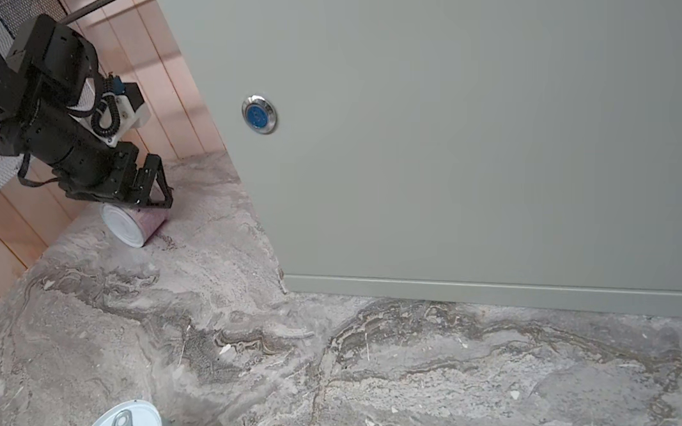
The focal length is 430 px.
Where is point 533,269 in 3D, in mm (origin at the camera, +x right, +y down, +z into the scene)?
(124, 38, 310)

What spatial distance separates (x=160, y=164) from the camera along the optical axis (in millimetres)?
507

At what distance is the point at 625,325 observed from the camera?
30.8 cm

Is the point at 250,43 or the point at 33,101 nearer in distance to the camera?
the point at 250,43

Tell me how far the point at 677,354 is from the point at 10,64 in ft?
1.894

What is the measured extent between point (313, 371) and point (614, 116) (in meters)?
0.243

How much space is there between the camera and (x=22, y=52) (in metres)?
0.392

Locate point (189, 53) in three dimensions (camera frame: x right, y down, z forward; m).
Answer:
(-0.100, -0.095, 0.277)

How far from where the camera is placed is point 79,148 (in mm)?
433

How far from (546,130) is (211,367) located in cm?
30.6

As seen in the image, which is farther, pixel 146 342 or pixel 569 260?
pixel 146 342

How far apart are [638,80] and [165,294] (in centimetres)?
44.2

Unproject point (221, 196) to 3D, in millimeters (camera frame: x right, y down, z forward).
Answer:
(-180, -22, 614)

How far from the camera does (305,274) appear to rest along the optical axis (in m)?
0.381

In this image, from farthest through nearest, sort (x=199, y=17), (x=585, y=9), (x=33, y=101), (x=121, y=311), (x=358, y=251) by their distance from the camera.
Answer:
(x=121, y=311) → (x=33, y=101) → (x=358, y=251) → (x=199, y=17) → (x=585, y=9)

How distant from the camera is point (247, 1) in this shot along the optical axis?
0.816 ft

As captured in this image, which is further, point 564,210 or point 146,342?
point 146,342

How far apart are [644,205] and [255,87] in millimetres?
229

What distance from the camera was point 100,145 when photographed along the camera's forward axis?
463 millimetres

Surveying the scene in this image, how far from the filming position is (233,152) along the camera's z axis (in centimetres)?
31.7

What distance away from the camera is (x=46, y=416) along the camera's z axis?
0.375m

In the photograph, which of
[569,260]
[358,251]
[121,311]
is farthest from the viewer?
[121,311]

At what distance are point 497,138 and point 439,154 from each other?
32 millimetres
